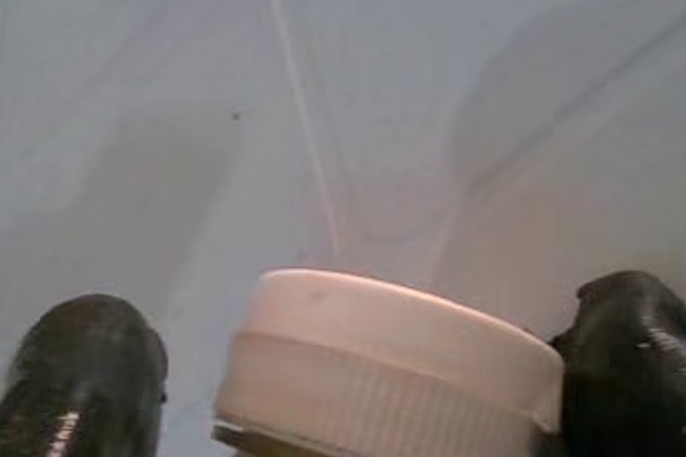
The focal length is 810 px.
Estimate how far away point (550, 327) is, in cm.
10.4
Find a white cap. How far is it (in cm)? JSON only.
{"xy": [390, 379], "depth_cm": 8.3}
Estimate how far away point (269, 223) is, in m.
0.15
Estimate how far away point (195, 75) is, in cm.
18.5
